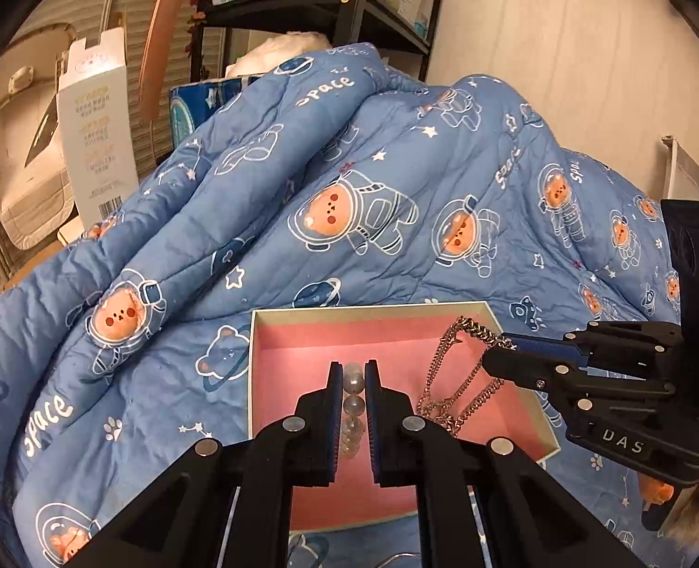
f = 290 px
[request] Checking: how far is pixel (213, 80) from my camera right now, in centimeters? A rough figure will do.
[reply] approx. 31 cm
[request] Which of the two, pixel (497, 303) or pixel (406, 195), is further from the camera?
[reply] pixel (497, 303)
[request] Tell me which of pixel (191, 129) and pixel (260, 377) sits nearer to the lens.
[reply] pixel (260, 377)
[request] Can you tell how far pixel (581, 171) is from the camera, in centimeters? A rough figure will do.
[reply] approx. 35 cm
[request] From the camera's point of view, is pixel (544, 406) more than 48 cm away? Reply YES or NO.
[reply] NO
